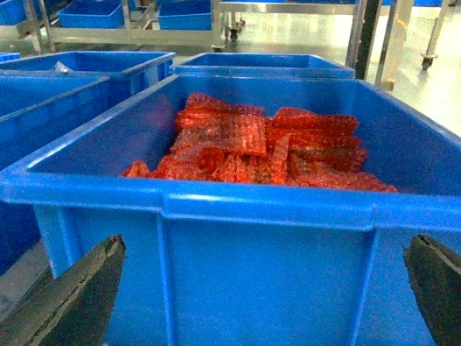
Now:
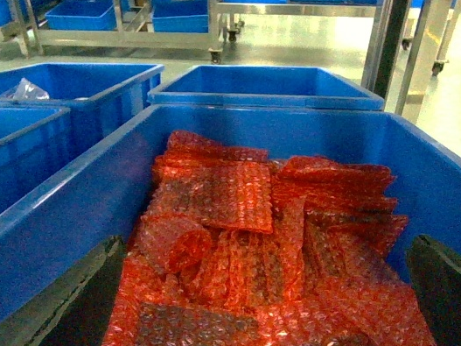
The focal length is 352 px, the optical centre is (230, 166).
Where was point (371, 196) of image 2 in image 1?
[341, 137]
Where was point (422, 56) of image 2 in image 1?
[394, 41]
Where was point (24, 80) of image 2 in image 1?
[59, 62]
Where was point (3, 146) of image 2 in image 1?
[71, 96]
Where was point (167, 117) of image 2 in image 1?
[185, 84]
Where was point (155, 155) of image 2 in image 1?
[177, 111]
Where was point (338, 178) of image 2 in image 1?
[316, 123]
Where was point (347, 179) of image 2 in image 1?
[323, 124]
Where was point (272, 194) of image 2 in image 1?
[266, 134]
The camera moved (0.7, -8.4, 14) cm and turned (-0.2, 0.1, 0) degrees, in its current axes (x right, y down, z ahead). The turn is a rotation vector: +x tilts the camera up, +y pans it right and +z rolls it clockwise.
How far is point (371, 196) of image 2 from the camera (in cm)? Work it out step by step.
Same point in image 1: (341, 137)
Lens distortion: small
Without the rotation = (341, 137) rotated by (0.2, -0.1, 0) degrees = (340, 136)
Shift in y = 136 − 196 = -60 px
Pixels from centre = 136 − 166 = -30 px
Depth = (focal length × move down − pixels from centre × move ahead) ÷ shift = (352 × (-8.4) − (-30) × 14) ÷ (-60) = (-2956.8 − (-420)) ÷ (-60) = -2536.8 ÷ (-60) = 42.3 cm
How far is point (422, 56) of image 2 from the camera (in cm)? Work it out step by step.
Same point in image 1: (394, 41)
Lens distortion: small
Without the rotation = (394, 41) rotated by (0.2, -0.1, 0) degrees = (393, 40)
Shift in x = 393 − 422 = -29 px
Pixels from centre = 393 − 230 = 163 px
Depth = (focal length × move right − pixels from centre × move ahead) ÷ shift = (352 × 0.7 − 163 × 14) ÷ (-29) = (246.4 − 2282) ÷ (-29) = -2035.6 ÷ (-29) = 70.2 cm
